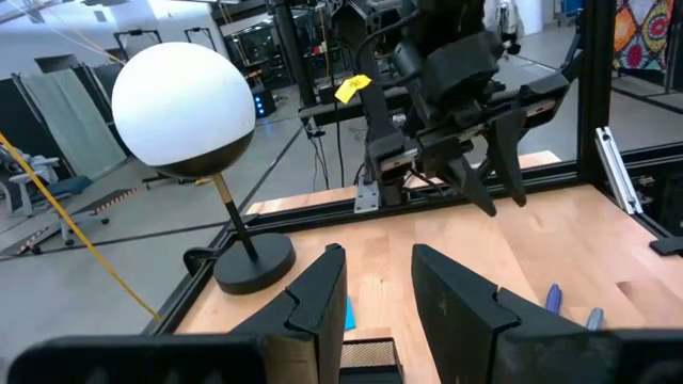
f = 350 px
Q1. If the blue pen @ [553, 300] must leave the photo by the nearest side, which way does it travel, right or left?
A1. right

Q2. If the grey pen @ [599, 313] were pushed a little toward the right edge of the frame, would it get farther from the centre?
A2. yes

